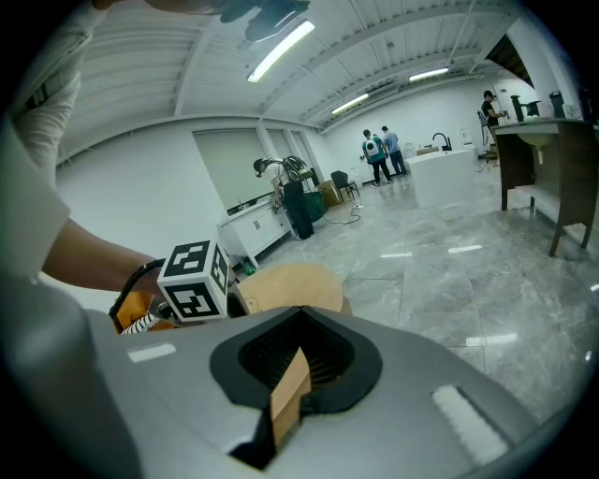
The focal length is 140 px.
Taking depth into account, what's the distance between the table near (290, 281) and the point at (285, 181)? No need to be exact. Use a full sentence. Measured in 3D, the distance from the table near (290, 281) to the point at (285, 181) is 1.7 m.
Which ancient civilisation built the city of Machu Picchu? The Inca
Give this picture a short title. Gripper's view of a busy white room
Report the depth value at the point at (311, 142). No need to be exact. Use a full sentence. The point at (311, 142) is at a depth of 3.9 m.
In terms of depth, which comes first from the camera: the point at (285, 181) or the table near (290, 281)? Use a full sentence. Comparing the point at (285, 181) and the table near (290, 281), the smaller distance from the camera belongs to the table near (290, 281).
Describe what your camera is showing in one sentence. A fisheye view over a grey gripper shows a bright white room with a shiny marble-look floor, a cube with black-and-white markers on the left, and several people standing at work in the background.
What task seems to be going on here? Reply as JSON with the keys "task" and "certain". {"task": "unclear; a gripper is being held or moved around a room where several people are standing at work", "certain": false}
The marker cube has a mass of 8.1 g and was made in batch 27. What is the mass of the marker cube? The marker cube has a mass of 8.1 g.
